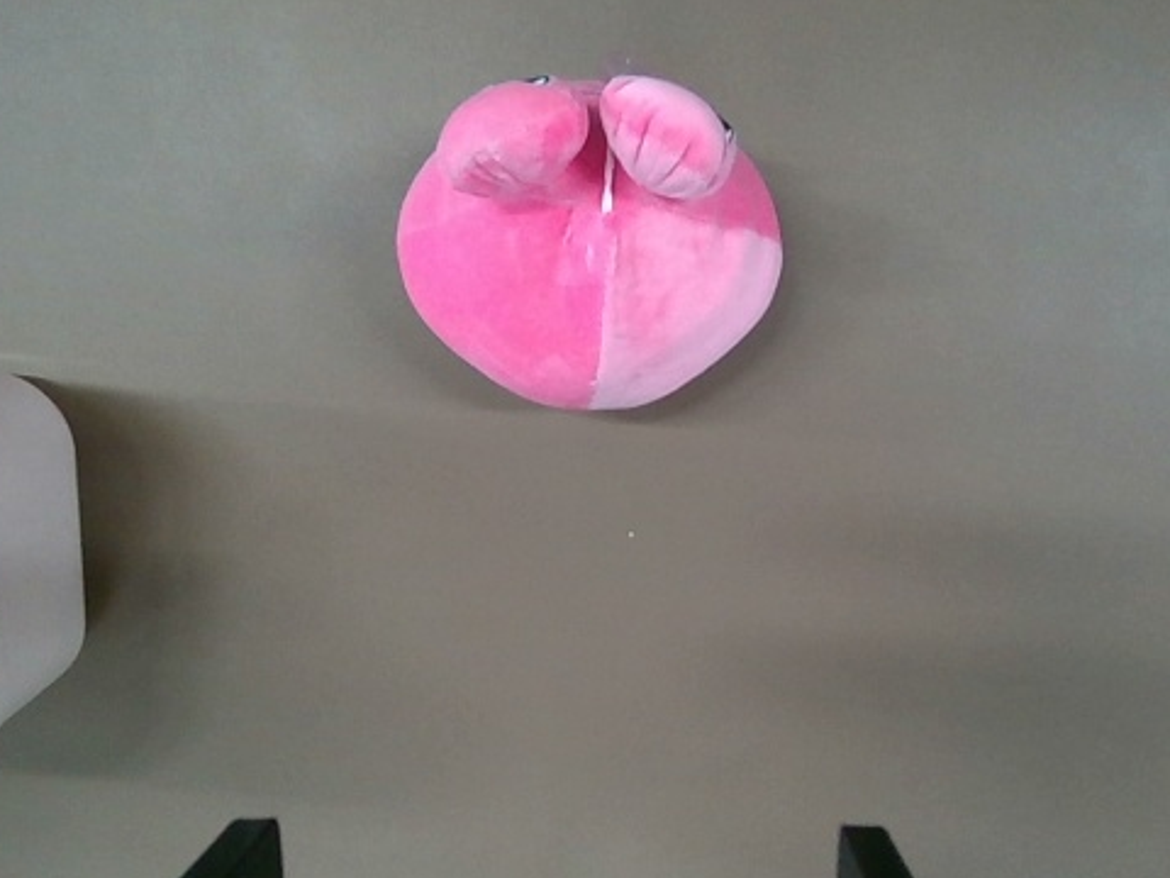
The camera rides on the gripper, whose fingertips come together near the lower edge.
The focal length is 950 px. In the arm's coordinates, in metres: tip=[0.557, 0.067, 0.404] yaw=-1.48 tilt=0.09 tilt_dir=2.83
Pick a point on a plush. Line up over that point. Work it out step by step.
Plush: at (591, 247)
Going straight down, the gripper lands at: (631, 471)
Gap right in the picture: about -0.012 m
Gap up in the picture: about 0.119 m
Picture right, in the arm's axes = (cos(yaw), sin(yaw)) = (cos(-1.48), sin(-1.48)) = (0.091, -0.996)
Picture up, in the arm's axes = (-sin(yaw), cos(yaw)) = (0.996, 0.091)
Move = gap right * picture right + gap up * picture up = -0.012 * (0.091, -0.996) + 0.119 * (0.996, 0.091) = (0.117, 0.023) m
Goal = tip + move = (0.557, 0.067) + (0.117, 0.023) = (0.674, 0.090) m
Distance to move = sqrt(0.117^2 + 0.023^2) = 0.119 m
Lined up before moving (within 0.02 m)? 0.119 >= 0.02, so no
